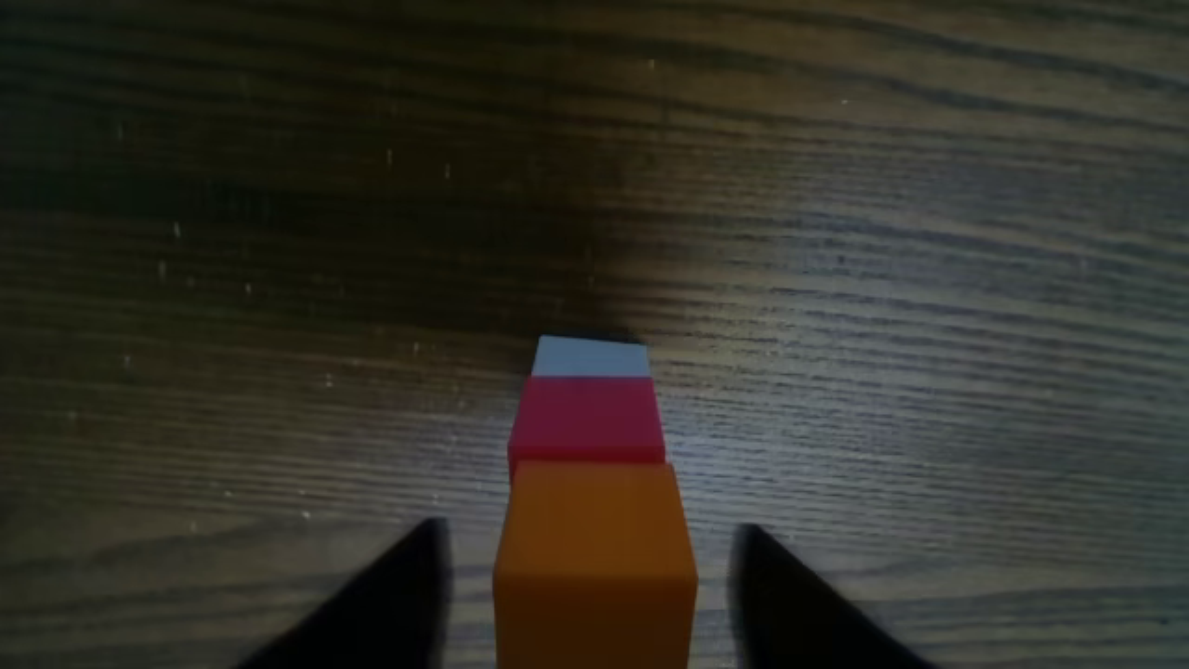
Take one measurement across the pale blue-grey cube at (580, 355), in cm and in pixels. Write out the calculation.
Actual size ≈ 2.6 cm
Edges: (536, 355), (647, 357)
Apparent size = sqrt((647 - 536)^2 + (357 - 355)^2) = 111 px
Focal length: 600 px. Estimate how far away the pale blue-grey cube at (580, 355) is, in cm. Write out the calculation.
Depth = focal length * actual size / apparent size = 600 * 2.6 / 111 = 14.1 cm
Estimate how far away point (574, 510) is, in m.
0.09
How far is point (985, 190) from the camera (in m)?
0.13
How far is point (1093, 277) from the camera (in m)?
0.14
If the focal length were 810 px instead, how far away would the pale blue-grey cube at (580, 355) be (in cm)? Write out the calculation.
Depth = focal length * actual size / apparent size = 810 * 2.6 / 111 = 19.0 cm
